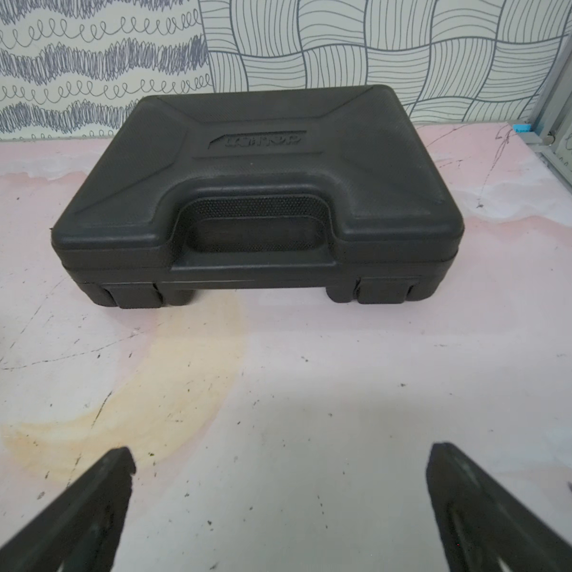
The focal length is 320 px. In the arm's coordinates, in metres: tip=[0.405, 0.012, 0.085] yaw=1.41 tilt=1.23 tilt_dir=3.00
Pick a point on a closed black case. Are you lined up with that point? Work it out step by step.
Closed black case: pixel (260, 198)
Where the gripper would land if it went straight down: (283, 514)
Error right in the image ~ -0.014 m
Error up in the image ~ 0.153 m
Image right, in the arm's axes = (cos(yaw), sin(yaw)) = (cos(1.41), sin(1.41)) = (0.160, 0.987)
Image up, in the arm's axes = (-sin(yaw), cos(yaw)) = (-0.987, 0.160)
Move = error right * image right + error up * image up = -0.014 * (0.160, 0.987) + 0.153 * (-0.987, 0.160) = (-0.153, 0.011) m
Goal = tip + move = (0.405, 0.012) + (-0.153, 0.011) = (0.252, 0.023) m
Distance to move = sqrt((-0.153)**2 + 0.011**2) = 0.153 m
Lined up (within 0.02 m)? 0.153 >= 0.02, so no
